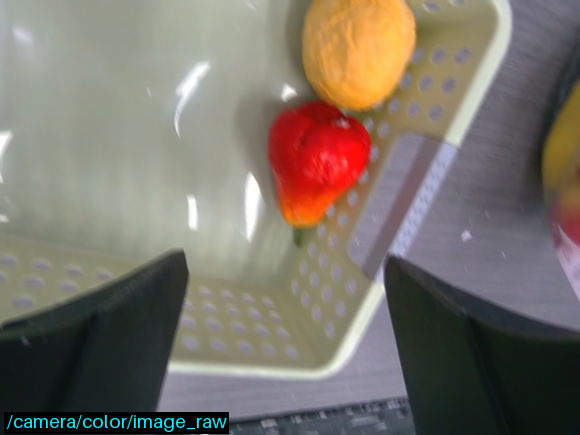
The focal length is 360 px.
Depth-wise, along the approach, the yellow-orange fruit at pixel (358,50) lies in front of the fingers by 0.084 metres.
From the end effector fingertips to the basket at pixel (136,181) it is 0.110 metres.
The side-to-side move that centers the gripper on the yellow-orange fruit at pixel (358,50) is 0.034 metres right.
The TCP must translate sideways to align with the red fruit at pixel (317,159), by 0.016 metres right.
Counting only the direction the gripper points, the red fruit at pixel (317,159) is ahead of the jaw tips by 0.058 metres.
